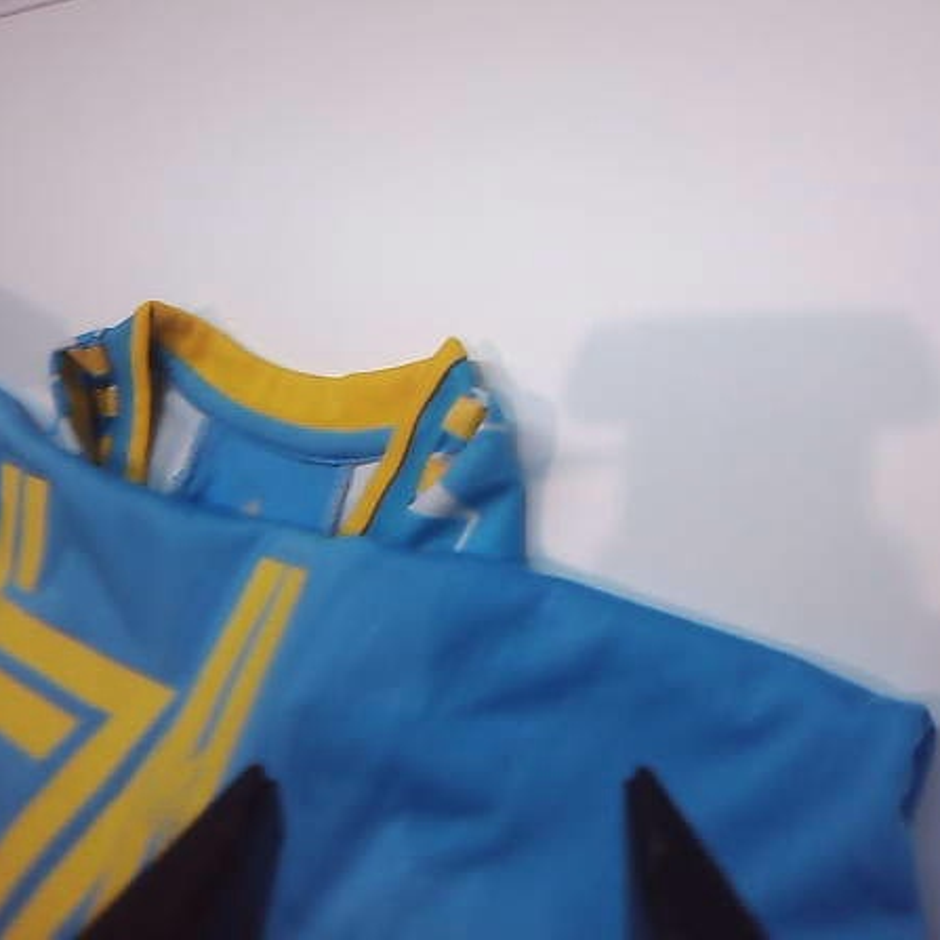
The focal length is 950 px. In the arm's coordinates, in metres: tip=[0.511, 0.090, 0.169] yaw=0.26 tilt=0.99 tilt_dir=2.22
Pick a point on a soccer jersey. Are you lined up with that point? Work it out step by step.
Soccer jersey: pixel (392, 455)
Where the gripper would land if it went straight down: (790, 792)
Gap right in the image ≈ -0.109 m
Gap up in the image ≈ 0.085 m
Image right, in the arm's axes = (cos(yaw), sin(yaw)) = (cos(0.26), sin(0.26)) = (0.966, 0.257)
Image up, in the arm's axes = (-sin(yaw), cos(yaw)) = (-0.257, 0.966)
Move = gap right · image right + gap up · image up = -0.109 · (0.966, 0.257) + 0.085 · (-0.257, 0.966) = (-0.127, 0.054) m
New position = tip + move = (0.511, 0.090) + (-0.127, 0.054) = (0.384, 0.144) m
Length of the move = √((-0.127)² + 0.054²) = 0.138 m
Lined up (within 0.02 m)? 0.138 ≥ 0.02, so no
